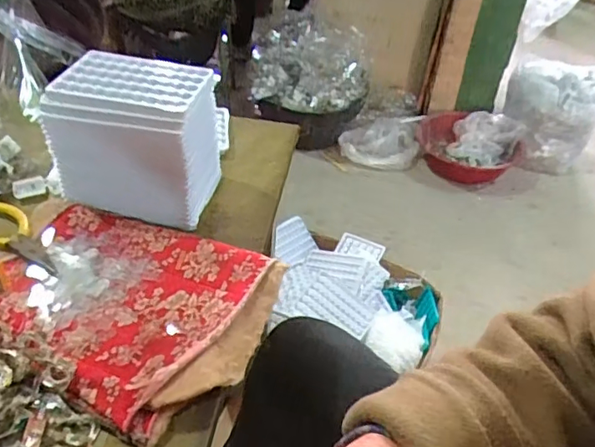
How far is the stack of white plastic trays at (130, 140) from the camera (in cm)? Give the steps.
Opposite edges: (45, 139), (219, 139)
True size ≈ 15.9 cm
Size in pixels = 219 - 45 = 174 px
Focal length ≈ 540 px
Distance = focal length · true size / size in pixels = 540 · 15.9 / 174 = 49.3 cm
